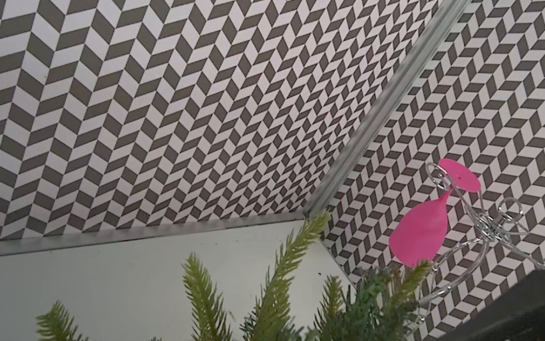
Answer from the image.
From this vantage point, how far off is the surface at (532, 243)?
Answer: That's 69.2 centimetres.
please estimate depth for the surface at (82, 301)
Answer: 57.3 centimetres or so.
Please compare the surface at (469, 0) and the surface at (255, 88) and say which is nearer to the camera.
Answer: The surface at (255, 88) is nearer the lens.
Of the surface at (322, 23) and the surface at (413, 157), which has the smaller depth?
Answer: Closer: the surface at (322, 23)
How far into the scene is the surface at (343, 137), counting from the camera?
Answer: The surface at (343, 137) sits about 85.3 centimetres away.
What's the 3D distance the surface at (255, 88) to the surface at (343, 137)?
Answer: Somewhere around 28.5 centimetres.
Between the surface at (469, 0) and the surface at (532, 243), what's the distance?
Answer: About 40.2 centimetres apart.
